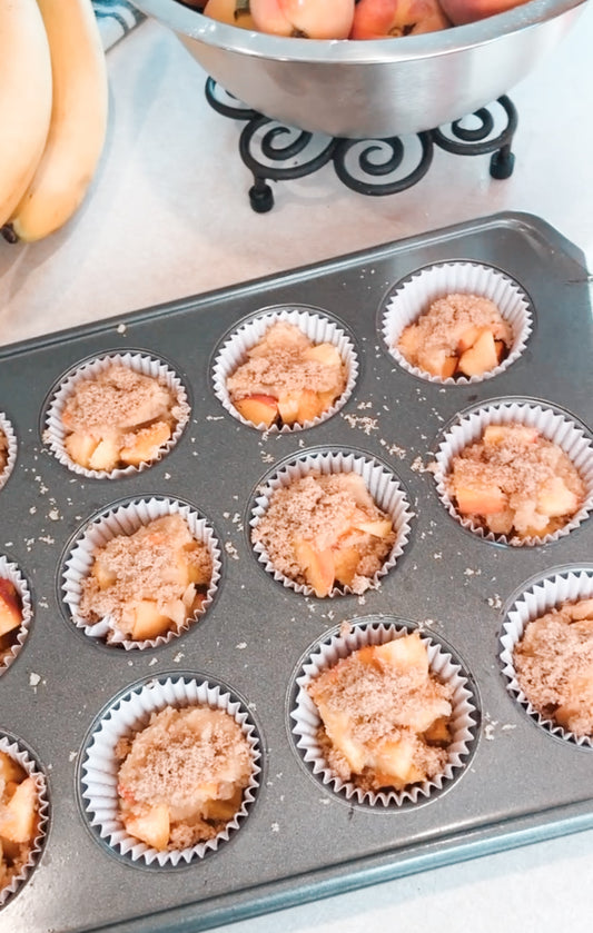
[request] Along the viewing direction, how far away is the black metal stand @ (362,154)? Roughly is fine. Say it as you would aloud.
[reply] Five hundred eighty-eight millimetres.
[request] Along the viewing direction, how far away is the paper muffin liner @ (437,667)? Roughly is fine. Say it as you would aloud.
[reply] Four hundred eighty-one millimetres.
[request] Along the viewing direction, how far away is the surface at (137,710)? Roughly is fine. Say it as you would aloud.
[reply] Four hundred eighty-eight millimetres.
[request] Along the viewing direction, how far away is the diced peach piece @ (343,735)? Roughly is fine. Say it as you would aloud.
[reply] Four hundred sixty-six millimetres.
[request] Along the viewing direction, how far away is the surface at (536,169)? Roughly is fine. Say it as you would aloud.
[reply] Six hundred twenty-three millimetres.
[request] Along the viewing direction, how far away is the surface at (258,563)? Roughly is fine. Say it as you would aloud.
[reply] Five hundred three millimetres.
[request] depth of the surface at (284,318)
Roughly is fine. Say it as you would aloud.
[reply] Five hundred sixty-four millimetres.
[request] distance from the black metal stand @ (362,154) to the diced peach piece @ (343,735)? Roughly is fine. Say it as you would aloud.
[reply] Two hundred seventy-five millimetres.
